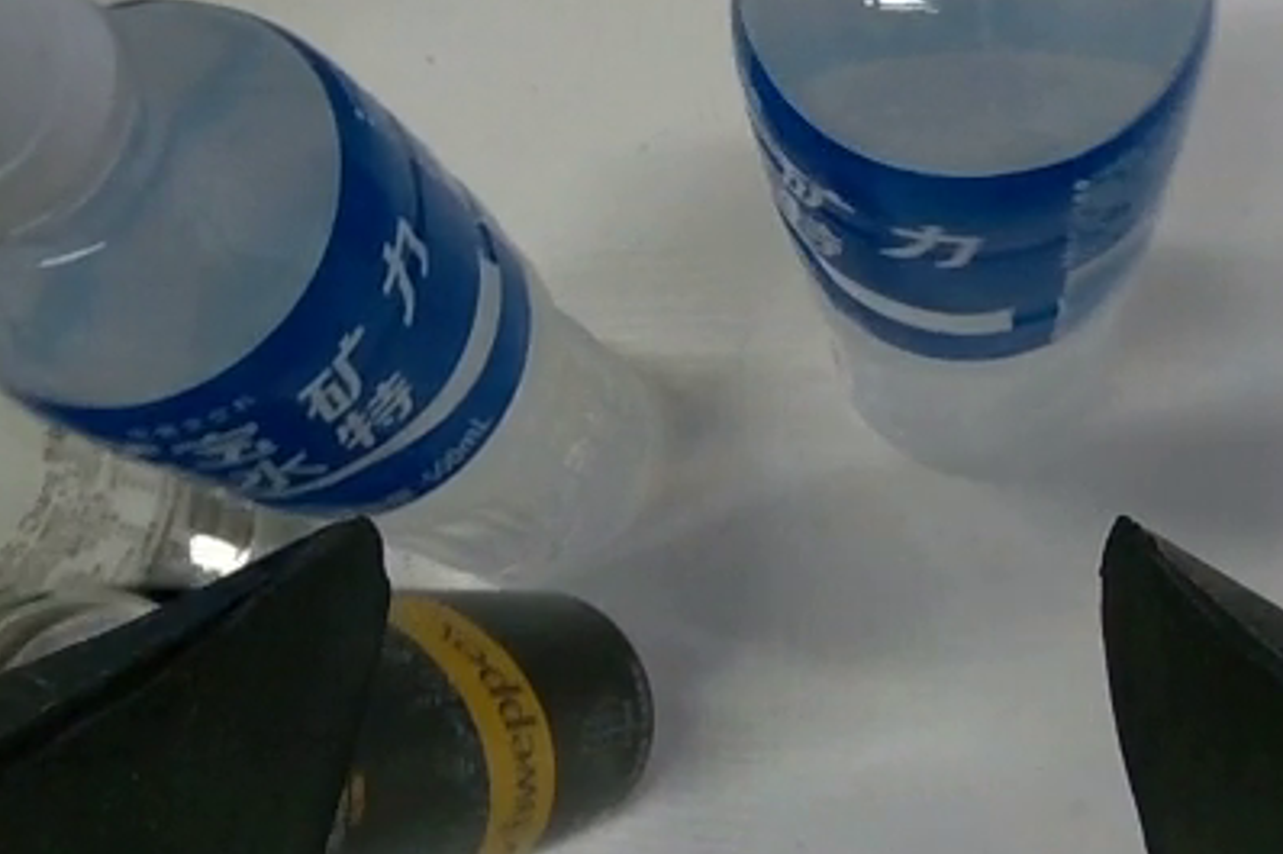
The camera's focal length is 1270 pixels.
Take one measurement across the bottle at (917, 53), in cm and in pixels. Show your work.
Physical size ≈ 5.9 cm
Endpoints: (736, 53), (1204, 53)
Size in pixels = 1204 − 736 = 468 px
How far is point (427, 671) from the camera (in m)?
0.20
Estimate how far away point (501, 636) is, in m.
0.23
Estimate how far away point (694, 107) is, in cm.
33.9
